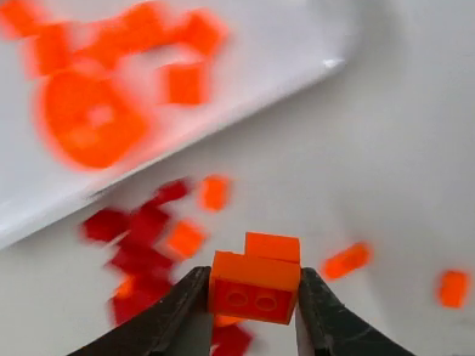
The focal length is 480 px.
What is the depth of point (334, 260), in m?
0.23
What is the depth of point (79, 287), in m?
0.30
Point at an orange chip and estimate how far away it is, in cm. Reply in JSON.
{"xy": [214, 195], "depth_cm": 23.1}
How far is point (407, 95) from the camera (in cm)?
18.9
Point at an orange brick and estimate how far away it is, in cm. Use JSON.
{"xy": [249, 287], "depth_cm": 12.0}
